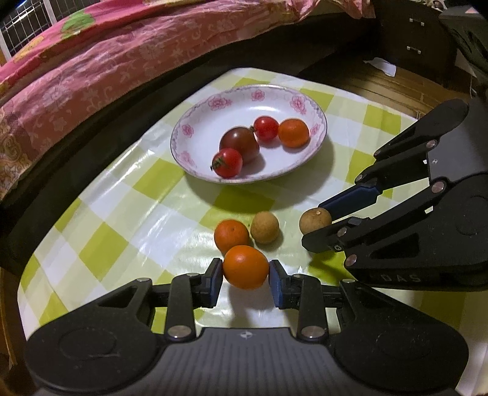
Query: Planning a pinch grasp on the red cherry tomato at 227,161: how wide is it in inches? Answer in a sentence.
Result: The red cherry tomato at 227,161 is approximately 1.0 inches in width.
Query: Depth of the dark tomato at 239,138 from the viewer in inches? Answer in a sentence.
Result: The range from the camera to the dark tomato at 239,138 is 8.4 inches.
Query: Which sits in front relative to the camera, the red cherry tomato at 227,161 or the flowered white plate at 197,134? Answer in a sentence.
Result: In the comparison between the red cherry tomato at 227,161 and the flowered white plate at 197,134, the closer to the camera is the red cherry tomato.
